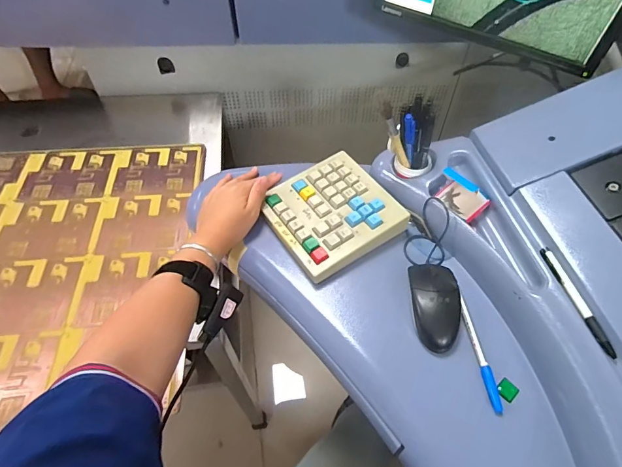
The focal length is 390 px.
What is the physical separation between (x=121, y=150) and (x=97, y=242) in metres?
0.212

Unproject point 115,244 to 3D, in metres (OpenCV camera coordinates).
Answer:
(-0.304, 0.018, 0.654)

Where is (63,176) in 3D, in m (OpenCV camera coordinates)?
(-0.430, -0.099, 0.739)

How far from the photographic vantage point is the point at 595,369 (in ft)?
1.220

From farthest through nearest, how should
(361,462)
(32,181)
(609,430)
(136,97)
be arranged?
(136,97), (32,181), (361,462), (609,430)

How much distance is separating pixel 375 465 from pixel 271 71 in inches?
31.71

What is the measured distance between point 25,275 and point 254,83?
0.588m

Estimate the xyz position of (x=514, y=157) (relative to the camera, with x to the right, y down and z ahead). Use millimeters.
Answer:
(278, -104, 508)

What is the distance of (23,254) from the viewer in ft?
2.106

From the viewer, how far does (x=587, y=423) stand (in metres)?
0.370

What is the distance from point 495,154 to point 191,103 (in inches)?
28.29

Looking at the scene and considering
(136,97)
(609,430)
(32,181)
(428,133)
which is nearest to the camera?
(609,430)

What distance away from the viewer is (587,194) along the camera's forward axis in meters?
0.444

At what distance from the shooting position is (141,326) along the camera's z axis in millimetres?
383

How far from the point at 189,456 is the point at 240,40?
0.965 metres

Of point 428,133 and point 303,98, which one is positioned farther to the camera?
point 303,98

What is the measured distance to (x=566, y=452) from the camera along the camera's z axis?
37.8cm

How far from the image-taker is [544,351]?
413 millimetres

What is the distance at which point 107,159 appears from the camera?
0.768 meters

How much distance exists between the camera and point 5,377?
21.03 inches

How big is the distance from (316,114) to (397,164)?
1.700 feet

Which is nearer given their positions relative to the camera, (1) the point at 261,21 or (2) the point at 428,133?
(2) the point at 428,133

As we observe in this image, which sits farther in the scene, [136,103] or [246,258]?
[136,103]
